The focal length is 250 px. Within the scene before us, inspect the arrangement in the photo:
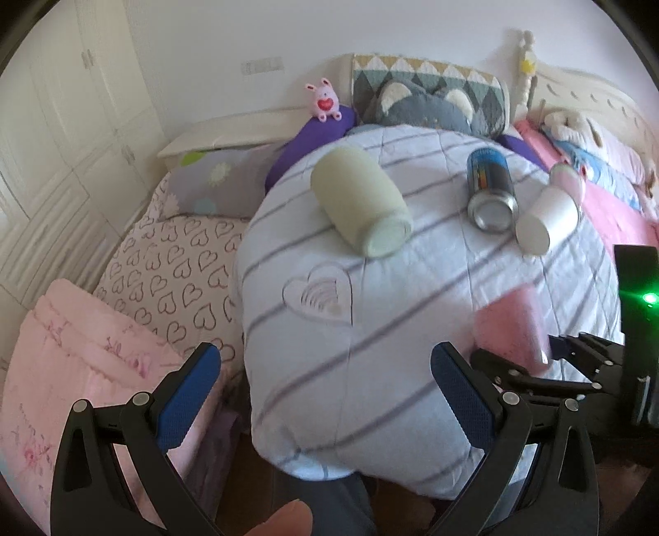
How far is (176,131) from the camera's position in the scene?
4.635 ft

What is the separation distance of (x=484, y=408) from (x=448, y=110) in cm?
98.1

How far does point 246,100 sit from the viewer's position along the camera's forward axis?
3.907 feet

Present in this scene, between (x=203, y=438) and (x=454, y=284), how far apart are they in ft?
1.96

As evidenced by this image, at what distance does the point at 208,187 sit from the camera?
0.94 m

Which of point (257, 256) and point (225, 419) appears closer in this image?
point (257, 256)

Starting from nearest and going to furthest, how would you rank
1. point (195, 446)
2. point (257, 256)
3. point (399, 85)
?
point (257, 256), point (195, 446), point (399, 85)

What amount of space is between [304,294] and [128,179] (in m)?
1.77

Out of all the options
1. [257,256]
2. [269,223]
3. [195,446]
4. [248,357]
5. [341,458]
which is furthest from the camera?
[195,446]

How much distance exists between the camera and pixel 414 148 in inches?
14.58

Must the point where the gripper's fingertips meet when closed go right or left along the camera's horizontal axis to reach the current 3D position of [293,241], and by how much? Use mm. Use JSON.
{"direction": "left", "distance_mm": 32}

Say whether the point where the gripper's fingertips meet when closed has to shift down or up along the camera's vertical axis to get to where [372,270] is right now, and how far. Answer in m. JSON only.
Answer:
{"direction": "up", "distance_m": 0.035}

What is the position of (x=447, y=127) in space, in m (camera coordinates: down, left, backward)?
(-0.518, -0.443, -0.729)

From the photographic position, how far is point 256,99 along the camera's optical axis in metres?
1.18

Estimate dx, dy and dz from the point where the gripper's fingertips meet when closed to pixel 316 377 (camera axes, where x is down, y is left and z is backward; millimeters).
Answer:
(48, 6, -56)

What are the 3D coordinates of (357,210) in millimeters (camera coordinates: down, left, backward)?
(-53, -28, -215)

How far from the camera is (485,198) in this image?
0.23 metres

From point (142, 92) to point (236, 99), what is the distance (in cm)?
77.2

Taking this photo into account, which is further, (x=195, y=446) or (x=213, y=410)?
(x=213, y=410)

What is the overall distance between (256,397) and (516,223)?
343 mm

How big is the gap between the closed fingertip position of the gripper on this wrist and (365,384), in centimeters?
7.7

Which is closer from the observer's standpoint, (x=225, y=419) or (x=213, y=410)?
(x=213, y=410)

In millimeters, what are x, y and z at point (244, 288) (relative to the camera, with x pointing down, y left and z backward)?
(18, 82, -251)

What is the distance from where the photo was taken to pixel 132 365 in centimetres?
43.4

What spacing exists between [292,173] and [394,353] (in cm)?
28.9

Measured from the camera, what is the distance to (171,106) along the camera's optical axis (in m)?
1.24

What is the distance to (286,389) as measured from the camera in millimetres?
189
